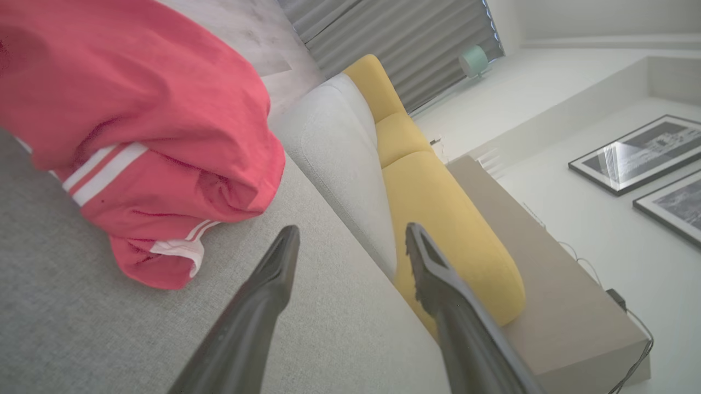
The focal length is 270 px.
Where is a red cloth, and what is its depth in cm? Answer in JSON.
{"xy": [134, 102], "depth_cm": 14.5}
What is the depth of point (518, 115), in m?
1.891
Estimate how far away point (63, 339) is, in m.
0.136
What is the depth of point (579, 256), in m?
1.150
